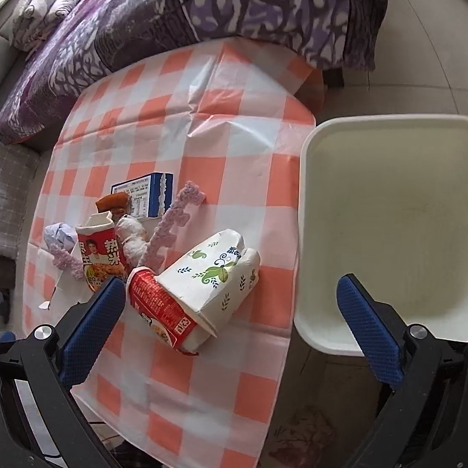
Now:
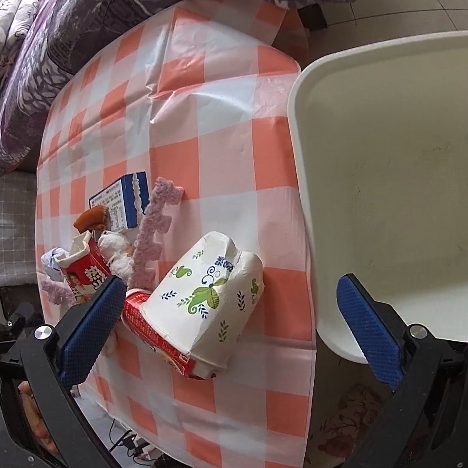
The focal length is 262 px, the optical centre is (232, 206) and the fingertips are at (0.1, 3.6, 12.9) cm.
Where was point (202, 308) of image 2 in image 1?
[214, 280]
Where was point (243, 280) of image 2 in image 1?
[246, 267]
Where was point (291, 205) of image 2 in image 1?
[290, 220]
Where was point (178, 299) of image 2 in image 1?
[192, 273]
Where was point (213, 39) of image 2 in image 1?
[251, 80]
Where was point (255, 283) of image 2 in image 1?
[253, 273]
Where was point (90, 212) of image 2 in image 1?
[115, 196]
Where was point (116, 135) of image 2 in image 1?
[150, 138]
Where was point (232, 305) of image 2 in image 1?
[236, 284]
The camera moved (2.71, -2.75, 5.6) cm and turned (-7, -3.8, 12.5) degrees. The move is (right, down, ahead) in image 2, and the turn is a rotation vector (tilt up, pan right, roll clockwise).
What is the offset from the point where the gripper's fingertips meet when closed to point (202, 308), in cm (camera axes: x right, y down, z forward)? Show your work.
In image 1: (214, 280)
Lens distortion: small
Corrected for the turn = (214, 280) rotated by (7, 3.8, -12.5) degrees = (244, 247)
Disparity in y = 247 - 308 = -61 px
Pixels from centre = 247 - 206 = 41 px
Depth = (focal length * move down - pixels from centre * move ahead) / disparity = (262 * (-2.75) - 41 * 5.6) / (-61) = (-720.5 - 229.6) / (-61) = -950.1 / (-61) = 15.6 cm
Right of the camera: about -1.9 cm
Down from the camera: about 6.5 cm
Offset = (right, down, depth) - fingertips = (-1.9, 6.5, 15.6) - (0.1, 3.6, 12.9) = (-2.0, 2.9, 2.7) cm
Between the fingers? no
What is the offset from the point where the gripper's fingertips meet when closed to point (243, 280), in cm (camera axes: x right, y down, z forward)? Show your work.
In image 1: (246, 267)
Lens distortion: small
Corrected for the turn = (246, 267) rotated by (7, 3.8, -12.5) degrees = (272, 228)
Disparity in y = 228 - 280 = -52 px
Pixels from centre = 228 - 206 = 22 px
Depth = (focal length * move down - pixels from centre * move ahead) / disparity = (262 * (-2.75) - 22 * 5.6) / (-52) = (-720.5 - 123.2) / (-52) = -843.7 / (-52) = 16.2 cm
Right of the camera = (x - centre x) * depth / focal length = (243 - 232) * 16.2 / 262 = 0.7 cm
Down from the camera = (y - centre y) * depth / focal length = (280 - 206) * 16.2 / 262 = 4.6 cm
Offset = (right, down, depth) - fingertips = (0.7, 4.6, 16.2) - (0.1, 3.6, 12.9) = (0.6, 1.0, 3.3) cm
Between the fingers? no
